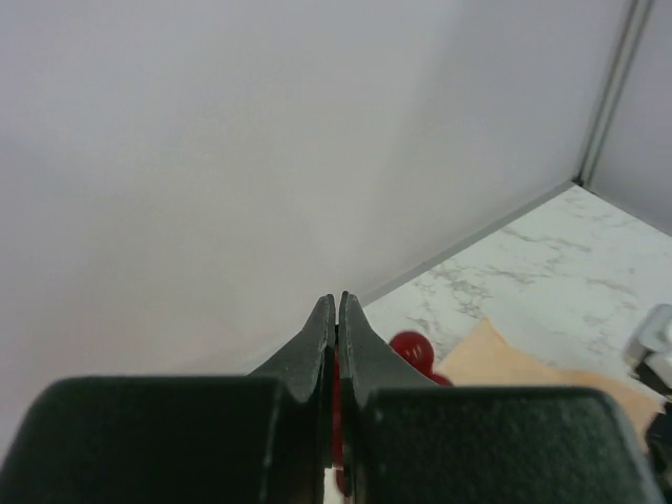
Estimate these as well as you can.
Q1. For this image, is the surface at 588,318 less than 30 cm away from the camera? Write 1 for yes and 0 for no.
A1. 0

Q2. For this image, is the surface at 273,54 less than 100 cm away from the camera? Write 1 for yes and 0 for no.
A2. 1

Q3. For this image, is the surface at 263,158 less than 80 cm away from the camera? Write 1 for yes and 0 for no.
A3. 1

